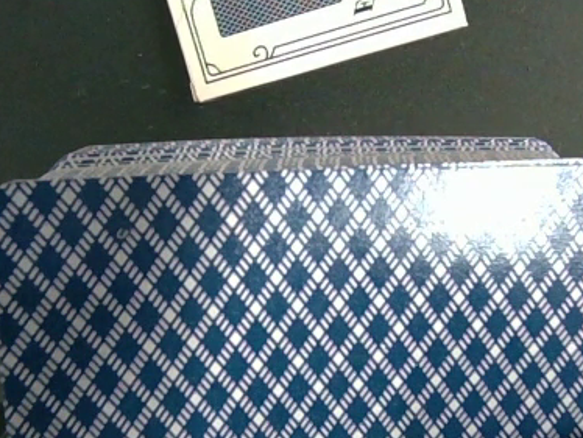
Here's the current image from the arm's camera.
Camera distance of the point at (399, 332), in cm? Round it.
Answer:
7
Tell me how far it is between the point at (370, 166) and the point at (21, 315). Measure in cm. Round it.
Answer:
4
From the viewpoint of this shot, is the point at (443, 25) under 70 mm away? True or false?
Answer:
false
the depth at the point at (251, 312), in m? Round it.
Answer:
0.07
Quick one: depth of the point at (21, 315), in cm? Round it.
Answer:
7
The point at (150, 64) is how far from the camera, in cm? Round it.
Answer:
22
